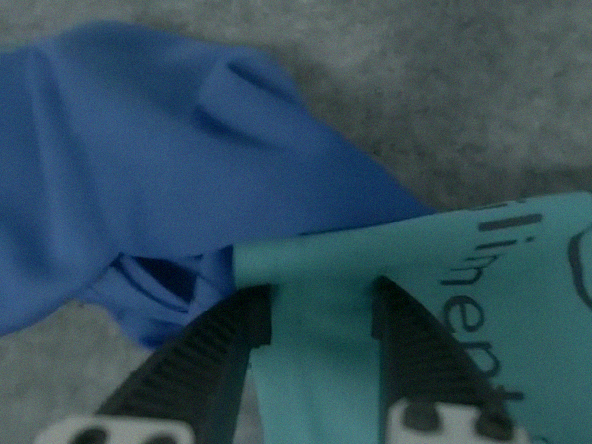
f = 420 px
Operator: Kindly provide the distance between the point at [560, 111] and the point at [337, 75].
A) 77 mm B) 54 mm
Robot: A
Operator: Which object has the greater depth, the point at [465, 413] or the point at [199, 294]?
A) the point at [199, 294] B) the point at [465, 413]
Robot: A
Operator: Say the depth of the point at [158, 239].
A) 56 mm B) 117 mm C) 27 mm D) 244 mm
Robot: B
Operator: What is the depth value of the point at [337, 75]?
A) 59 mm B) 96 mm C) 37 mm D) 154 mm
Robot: D
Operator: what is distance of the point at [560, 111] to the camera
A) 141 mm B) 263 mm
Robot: A
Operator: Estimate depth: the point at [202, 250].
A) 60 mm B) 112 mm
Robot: B
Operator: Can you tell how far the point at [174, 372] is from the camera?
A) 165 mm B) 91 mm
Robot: B
